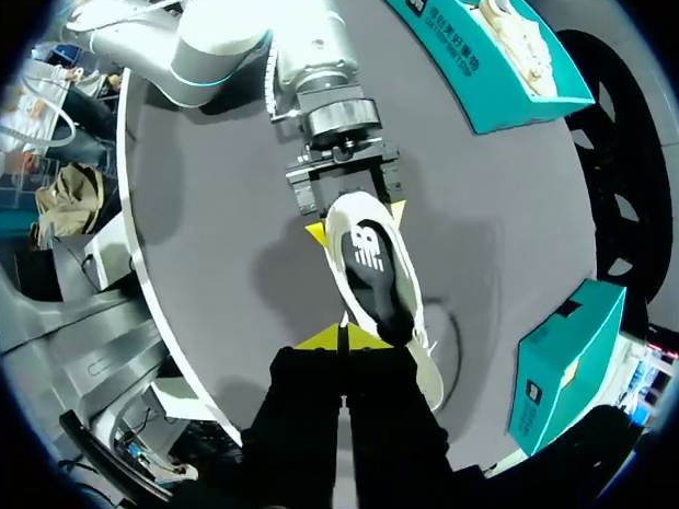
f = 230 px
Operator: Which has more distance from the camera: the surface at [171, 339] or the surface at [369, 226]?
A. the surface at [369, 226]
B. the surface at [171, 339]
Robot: B
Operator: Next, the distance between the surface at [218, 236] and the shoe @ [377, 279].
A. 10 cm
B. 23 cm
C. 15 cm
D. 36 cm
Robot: B
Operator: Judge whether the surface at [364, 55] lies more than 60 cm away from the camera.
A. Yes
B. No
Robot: B
